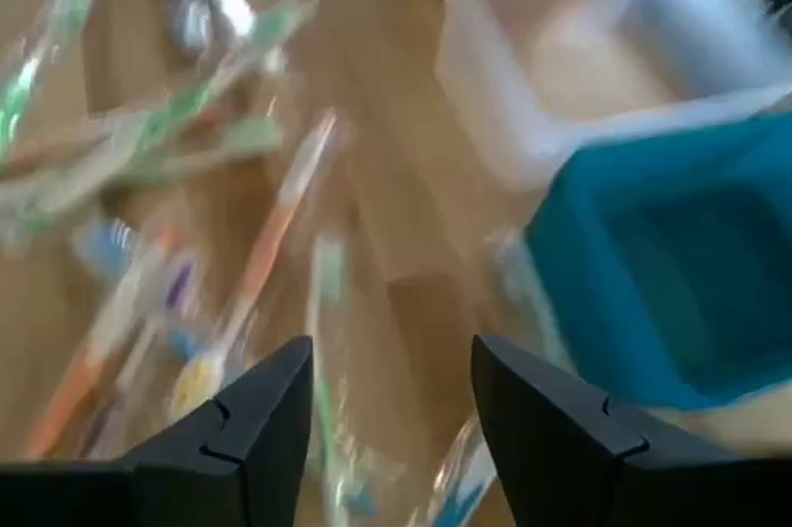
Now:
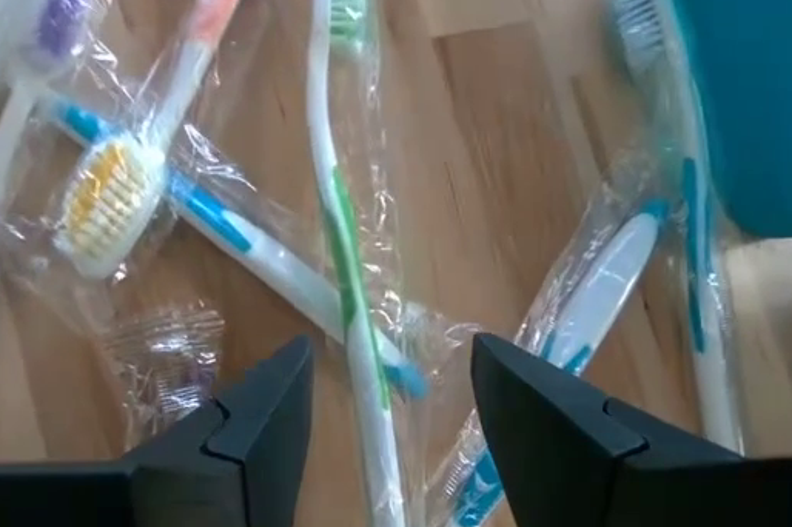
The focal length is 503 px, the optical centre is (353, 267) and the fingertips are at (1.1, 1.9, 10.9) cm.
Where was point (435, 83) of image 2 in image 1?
[385, 313]
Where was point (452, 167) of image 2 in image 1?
[397, 370]
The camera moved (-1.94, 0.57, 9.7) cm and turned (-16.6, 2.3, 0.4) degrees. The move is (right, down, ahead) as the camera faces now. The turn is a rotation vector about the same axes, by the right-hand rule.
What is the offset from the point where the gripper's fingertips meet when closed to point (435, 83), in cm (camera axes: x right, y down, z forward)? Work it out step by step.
In image 1: (385, 313)
Lens distortion: small
Corrected for the turn = (385, 313) rotated by (16.6, -2.3, -0.4) degrees = (365, 166)
Shift in y = 166 - 83 = 83 px
Pixels from centre = 166 - 267 = -101 px
Depth = (focal length * move down - pixels from centre * move ahead) / shift = (503 * 0.57 - (-101) * 9.7) / 83 = (286.71 - (-979.7)) / 83 = 1266.41 / 83 = 15.3 cm
Right of the camera = (x - centre x) * depth / focal length = (435 - 353) * 15.3 / 503 = 2.5 cm
Down from the camera = (y - centre y) * depth / focal length = (83 - 267) * 15.3 / 503 = -5.6 cm
Offset = (right, down, depth) - fingertips = (2.5, -5.6, 15.3) - (1.1, 1.9, 10.9) = (1.4, -7.5, 4.4) cm
Would the fingertips close on that exact spot? no
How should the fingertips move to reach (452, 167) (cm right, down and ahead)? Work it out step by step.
In image 1: (397, 370)
Lens distortion: small
Corrected for the turn = (397, 370) rotated by (16.6, -2.3, -0.4) degrees = (376, 222)
Shift in x = 376 - 452 = -76 px
Pixels from centre = 376 - 353 = 23 px
Depth = (focal length * move right - pixels from centre * move ahead) / shift = (503 * (-1.94) - 23 * 9.7) / (-76) = (-975.82 - 223.1) / (-76) = -1198.92 / (-76) = 15.8 cm
Right of the camera = (x - centre x) * depth / focal length = (452 - 353) * 15.8 / 503 = 3.1 cm
Down from the camera = (y - centre y) * depth / focal length = (167 - 267) * 15.8 / 503 = -3.1 cm
Offset = (right, down, depth) - fingertips = (3.1, -3.1, 15.8) - (1.1, 1.9, 10.9) = (2.0, -5.0, 4.9) cm
Would the fingertips close on that exact spot? no
